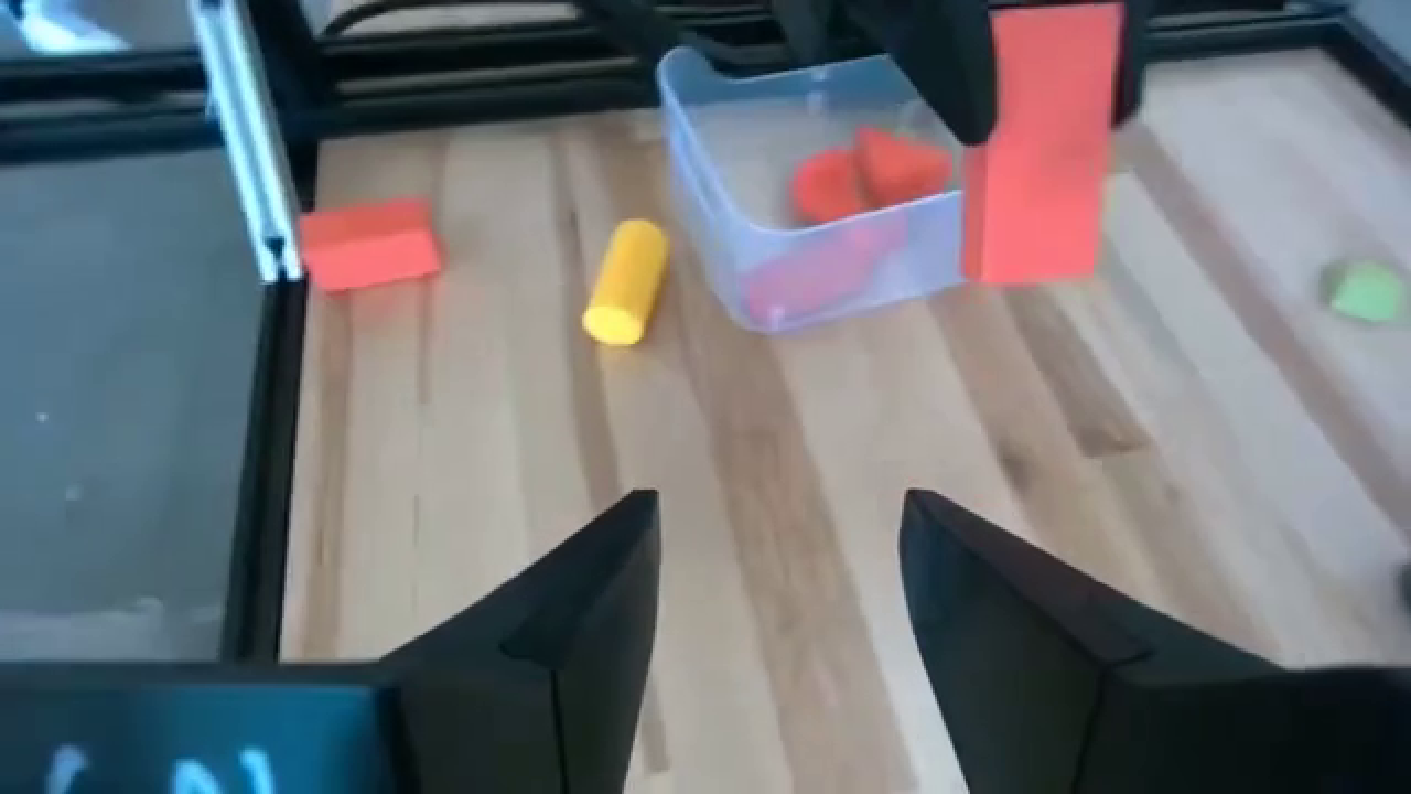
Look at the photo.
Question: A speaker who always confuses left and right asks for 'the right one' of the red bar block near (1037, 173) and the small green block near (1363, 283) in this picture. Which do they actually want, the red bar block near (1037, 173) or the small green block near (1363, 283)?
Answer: the red bar block

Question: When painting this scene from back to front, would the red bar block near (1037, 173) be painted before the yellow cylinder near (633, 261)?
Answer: no

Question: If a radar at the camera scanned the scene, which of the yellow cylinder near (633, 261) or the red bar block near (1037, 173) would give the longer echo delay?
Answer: the yellow cylinder

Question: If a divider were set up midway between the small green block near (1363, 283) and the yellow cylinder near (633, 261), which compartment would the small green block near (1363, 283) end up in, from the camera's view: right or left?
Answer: right

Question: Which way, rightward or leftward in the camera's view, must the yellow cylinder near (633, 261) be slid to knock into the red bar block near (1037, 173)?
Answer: rightward

